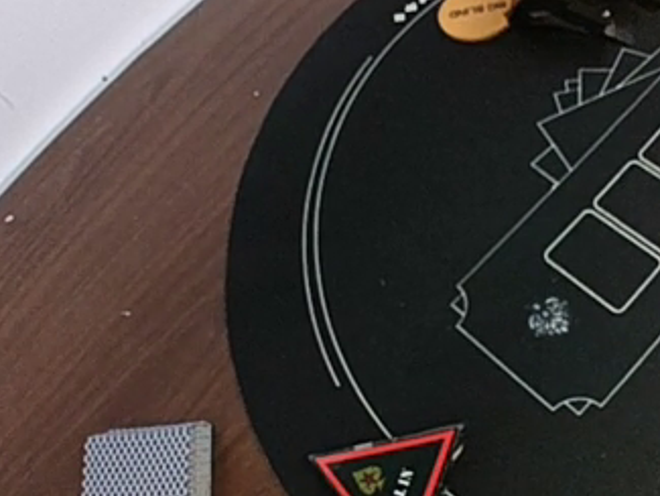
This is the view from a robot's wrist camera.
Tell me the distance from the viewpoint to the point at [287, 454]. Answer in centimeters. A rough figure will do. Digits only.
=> 30
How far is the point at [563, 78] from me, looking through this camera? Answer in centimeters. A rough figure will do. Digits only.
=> 34
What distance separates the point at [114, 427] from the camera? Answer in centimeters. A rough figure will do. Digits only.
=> 34
